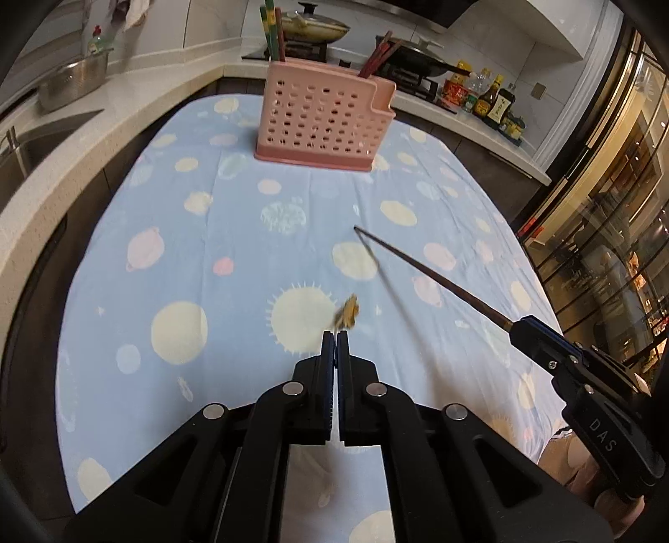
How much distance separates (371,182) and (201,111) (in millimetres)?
367

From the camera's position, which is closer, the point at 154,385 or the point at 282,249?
the point at 154,385

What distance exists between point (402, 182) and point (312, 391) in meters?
0.384

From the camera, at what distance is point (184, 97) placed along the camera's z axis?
0.380 metres

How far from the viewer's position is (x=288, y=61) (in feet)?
0.842

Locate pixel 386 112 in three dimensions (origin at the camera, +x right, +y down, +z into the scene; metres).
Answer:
(0.078, -0.238, 0.327)

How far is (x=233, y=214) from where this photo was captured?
0.255 metres

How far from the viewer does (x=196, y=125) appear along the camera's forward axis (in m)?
0.348

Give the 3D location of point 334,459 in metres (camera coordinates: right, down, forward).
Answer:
(0.000, 0.137, 0.150)

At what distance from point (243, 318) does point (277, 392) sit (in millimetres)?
134

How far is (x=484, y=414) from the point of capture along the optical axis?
197mm

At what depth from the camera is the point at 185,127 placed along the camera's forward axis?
1.115 ft

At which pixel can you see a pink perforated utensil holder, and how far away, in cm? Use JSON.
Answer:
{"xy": [322, 121], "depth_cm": 29.6}

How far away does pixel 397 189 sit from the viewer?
379 millimetres

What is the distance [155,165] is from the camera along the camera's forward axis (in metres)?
0.267

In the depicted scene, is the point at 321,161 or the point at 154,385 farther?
the point at 321,161

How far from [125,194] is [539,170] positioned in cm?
128.0

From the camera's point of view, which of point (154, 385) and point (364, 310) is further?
point (364, 310)
